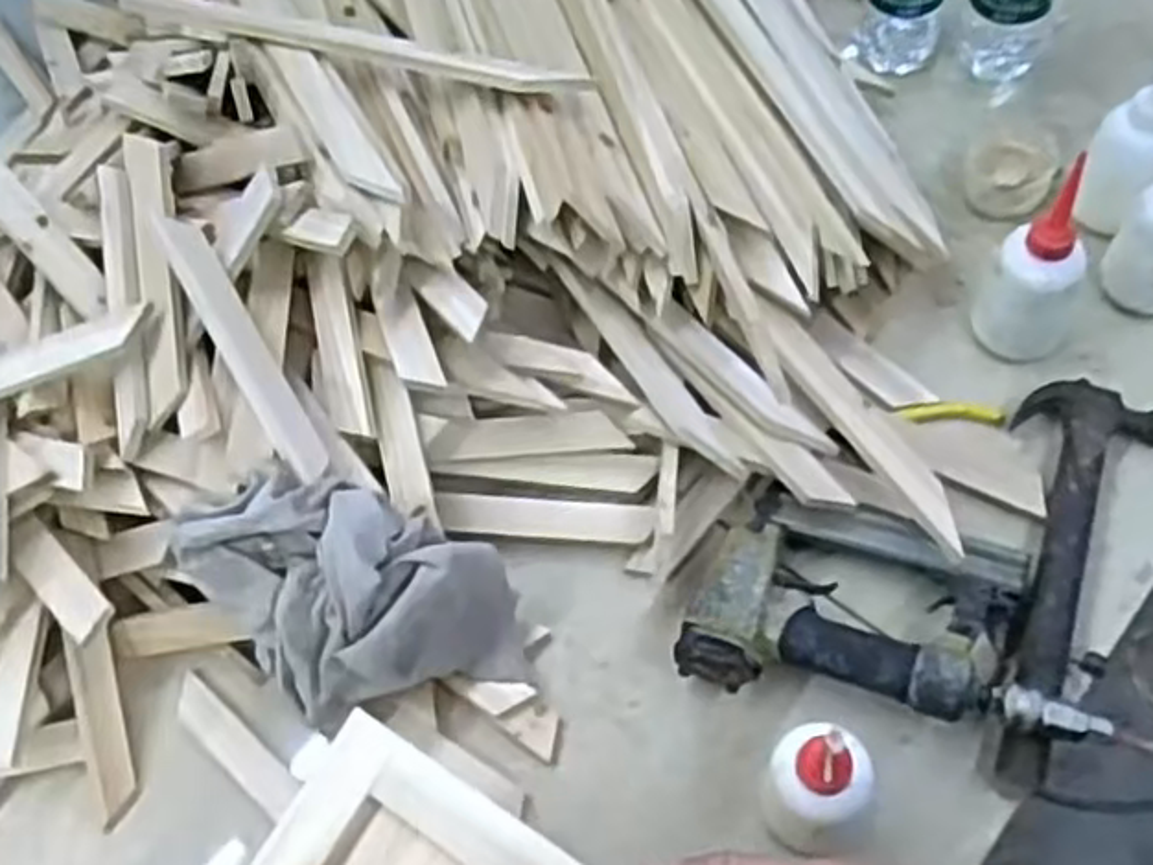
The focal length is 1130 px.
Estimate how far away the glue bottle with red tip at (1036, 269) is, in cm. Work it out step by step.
Edge pixels: (1080, 153), (1010, 361)
True size ≈ 14.7 cm
Size in the image = √((1080 - 1010)² + (361 - 153)²) = 219 px
Distance from the camera = focal length × true size / size in the image = 1130 × 14.7 / 219 = 75.8 cm
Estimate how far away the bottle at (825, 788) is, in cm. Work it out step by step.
Edge pixels: (817, 721), (817, 855)
True size ≈ 7.5 cm
Size in the image = 855 - 721 = 134 px
Distance from the camera = focal length × true size / size in the image = 1130 × 7.5 / 134 = 63.2 cm
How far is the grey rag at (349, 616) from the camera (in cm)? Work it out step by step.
Edge pixels: (178, 568), (505, 568)
True size ≈ 20.5 cm
Size in the image = 505 - 178 = 327 px
Distance from the camera = focal length × true size / size in the image = 1130 × 20.5 / 327 = 70.8 cm
